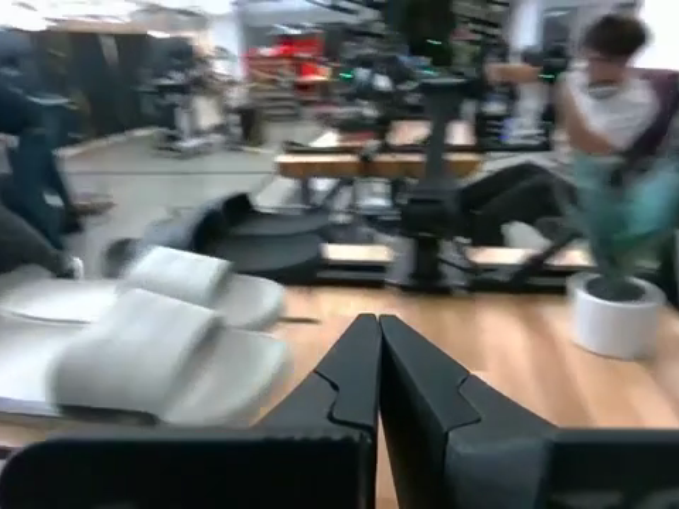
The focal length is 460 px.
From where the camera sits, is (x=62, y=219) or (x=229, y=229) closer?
(x=229, y=229)

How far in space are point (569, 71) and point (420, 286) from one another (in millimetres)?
1240

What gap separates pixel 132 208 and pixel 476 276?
3.884m

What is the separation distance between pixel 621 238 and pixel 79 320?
1.869 ft

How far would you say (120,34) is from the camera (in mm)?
4537

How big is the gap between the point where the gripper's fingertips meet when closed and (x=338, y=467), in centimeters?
7.5

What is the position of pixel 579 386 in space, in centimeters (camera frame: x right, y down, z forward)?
(27.9, 15.4, 52.7)

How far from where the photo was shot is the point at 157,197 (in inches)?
168.96

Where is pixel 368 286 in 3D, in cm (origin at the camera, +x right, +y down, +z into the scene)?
(5.0, 5.4, 78.5)

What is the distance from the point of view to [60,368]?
27.7cm

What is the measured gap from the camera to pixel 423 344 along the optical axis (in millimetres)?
87

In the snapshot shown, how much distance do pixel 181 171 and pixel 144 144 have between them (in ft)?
2.968

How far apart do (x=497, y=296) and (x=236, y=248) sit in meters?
0.437

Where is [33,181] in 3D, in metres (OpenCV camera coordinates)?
(-1.956, -0.465, 2.917)

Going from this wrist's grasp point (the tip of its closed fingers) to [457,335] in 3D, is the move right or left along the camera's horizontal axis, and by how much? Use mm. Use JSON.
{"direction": "right", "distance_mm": 153}

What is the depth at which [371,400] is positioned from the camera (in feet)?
0.213

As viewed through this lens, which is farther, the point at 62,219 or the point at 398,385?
the point at 62,219

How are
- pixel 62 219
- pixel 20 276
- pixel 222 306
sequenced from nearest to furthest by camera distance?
pixel 222 306, pixel 20 276, pixel 62 219

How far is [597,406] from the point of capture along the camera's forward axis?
497 mm

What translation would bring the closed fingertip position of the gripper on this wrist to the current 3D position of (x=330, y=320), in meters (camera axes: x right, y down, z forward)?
(-0.025, 0.079, 0.582)

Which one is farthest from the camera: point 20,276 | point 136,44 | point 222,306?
point 136,44

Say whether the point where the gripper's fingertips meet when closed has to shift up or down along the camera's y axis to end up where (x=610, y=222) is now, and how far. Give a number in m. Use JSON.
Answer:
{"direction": "up", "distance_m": 0.058}

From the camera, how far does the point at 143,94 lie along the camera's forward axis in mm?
4981

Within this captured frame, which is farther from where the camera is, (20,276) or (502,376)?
(20,276)

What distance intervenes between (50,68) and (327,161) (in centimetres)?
370.7

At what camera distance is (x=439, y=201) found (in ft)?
2.264

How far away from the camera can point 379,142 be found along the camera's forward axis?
200.7cm
